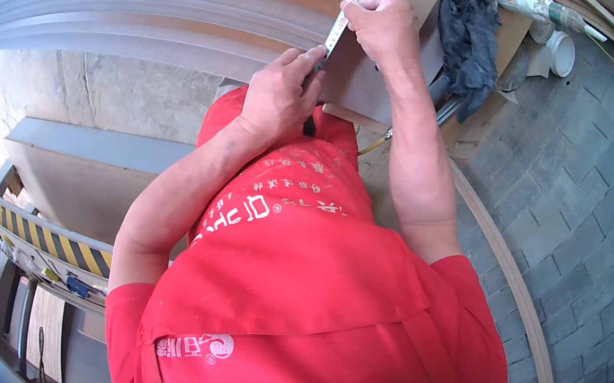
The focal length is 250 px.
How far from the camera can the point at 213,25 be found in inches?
10.82

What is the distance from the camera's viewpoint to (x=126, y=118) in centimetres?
127.1

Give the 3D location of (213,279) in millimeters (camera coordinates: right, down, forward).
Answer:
(-80, 77, 190)

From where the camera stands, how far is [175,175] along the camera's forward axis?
276 millimetres

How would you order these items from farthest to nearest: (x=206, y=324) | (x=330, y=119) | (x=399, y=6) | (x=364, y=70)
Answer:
(x=330, y=119), (x=364, y=70), (x=399, y=6), (x=206, y=324)

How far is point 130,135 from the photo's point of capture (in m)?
1.367

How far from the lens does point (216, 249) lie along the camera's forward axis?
0.225 m

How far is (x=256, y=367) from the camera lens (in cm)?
13.6

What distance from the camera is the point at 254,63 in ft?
1.140

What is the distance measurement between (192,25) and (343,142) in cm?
34.6

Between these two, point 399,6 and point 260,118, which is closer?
point 399,6

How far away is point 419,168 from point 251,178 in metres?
0.215

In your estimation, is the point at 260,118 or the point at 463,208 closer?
the point at 260,118

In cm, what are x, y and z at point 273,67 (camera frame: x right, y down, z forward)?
(-4.2, -15.7, 27.9)

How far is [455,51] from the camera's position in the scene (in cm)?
30.7

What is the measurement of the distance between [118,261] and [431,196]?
42.1 centimetres

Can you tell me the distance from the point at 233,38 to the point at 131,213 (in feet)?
0.928

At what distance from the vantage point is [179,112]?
1298mm

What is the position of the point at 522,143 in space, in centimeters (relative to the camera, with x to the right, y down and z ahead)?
(156.4, -31.7, 123.6)

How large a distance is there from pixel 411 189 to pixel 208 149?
0.903 ft

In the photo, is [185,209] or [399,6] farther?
[185,209]

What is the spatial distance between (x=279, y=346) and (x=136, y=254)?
20.7 centimetres

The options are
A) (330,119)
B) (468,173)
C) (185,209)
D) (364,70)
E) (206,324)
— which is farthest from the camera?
(468,173)
